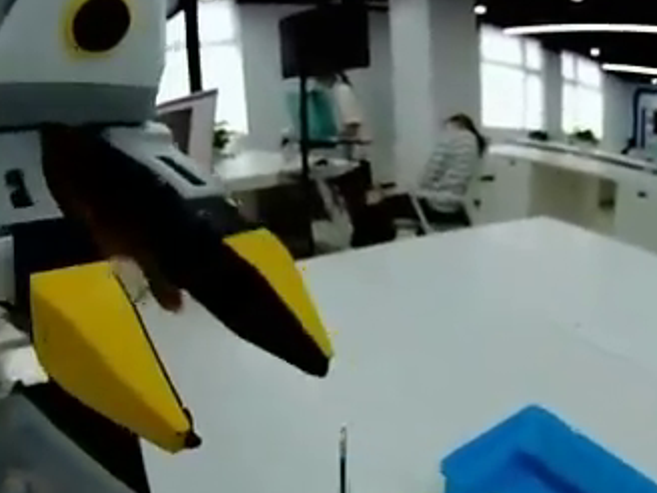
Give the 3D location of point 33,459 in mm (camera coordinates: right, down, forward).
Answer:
(-208, 139, 214)

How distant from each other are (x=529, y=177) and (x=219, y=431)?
3.233m

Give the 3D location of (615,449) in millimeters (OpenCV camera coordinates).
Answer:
(287, 192, 314)

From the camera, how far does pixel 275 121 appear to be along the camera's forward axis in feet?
14.840

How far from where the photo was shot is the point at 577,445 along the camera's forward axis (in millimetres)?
281

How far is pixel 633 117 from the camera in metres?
5.337

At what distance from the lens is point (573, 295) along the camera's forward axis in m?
0.652

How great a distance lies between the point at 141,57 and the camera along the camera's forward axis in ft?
0.462

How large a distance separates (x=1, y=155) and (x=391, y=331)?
1.722 feet

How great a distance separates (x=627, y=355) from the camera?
46.4 centimetres

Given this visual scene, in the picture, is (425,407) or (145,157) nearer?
(145,157)

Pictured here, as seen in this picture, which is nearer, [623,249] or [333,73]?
[623,249]

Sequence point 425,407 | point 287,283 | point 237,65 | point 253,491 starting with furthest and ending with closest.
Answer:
point 237,65 → point 425,407 → point 253,491 → point 287,283

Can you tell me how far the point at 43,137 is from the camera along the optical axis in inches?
5.08

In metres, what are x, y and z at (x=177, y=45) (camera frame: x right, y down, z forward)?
(-1.526, -2.097, 3.808)

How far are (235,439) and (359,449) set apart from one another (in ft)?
0.404

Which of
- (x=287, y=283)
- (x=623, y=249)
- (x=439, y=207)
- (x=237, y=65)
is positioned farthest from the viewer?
(x=237, y=65)

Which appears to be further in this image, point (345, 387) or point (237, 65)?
point (237, 65)

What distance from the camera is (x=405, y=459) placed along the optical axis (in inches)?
13.63

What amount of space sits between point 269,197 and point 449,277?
2183 mm

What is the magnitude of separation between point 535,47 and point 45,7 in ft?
22.067

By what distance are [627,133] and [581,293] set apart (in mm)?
6779

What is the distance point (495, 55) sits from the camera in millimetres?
5083
